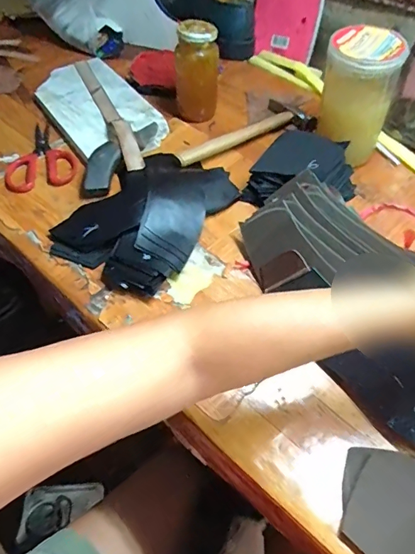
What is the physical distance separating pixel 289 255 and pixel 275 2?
0.663 meters

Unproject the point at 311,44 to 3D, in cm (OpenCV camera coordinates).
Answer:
(20.3, -45.4, 85.1)

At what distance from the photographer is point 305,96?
775mm

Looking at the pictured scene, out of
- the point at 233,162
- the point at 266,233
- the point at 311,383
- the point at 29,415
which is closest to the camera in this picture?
the point at 29,415

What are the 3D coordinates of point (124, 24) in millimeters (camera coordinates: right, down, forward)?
(-172, -524, 907)

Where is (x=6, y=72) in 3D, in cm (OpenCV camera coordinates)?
(-39.8, -40.5, 86.3)

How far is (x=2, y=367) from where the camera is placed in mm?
242

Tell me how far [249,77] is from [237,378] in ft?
2.255

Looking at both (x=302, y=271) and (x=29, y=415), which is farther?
(x=302, y=271)

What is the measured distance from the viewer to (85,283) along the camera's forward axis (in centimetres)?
52.3

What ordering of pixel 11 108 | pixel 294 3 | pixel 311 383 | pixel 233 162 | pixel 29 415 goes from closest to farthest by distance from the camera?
pixel 29 415, pixel 311 383, pixel 233 162, pixel 11 108, pixel 294 3

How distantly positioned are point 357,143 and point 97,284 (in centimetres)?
41.5

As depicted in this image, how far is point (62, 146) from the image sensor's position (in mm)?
677

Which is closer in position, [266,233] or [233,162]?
[266,233]

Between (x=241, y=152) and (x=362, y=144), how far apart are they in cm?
18.1

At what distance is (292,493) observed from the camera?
1.243 feet

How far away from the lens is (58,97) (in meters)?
0.761

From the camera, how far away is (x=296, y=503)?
37.4cm

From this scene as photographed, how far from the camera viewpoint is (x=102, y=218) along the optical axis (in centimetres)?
56.6

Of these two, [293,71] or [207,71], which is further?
[293,71]

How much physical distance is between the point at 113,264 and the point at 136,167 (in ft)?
0.563

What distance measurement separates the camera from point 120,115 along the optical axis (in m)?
0.702

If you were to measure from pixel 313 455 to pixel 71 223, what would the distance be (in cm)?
40.6
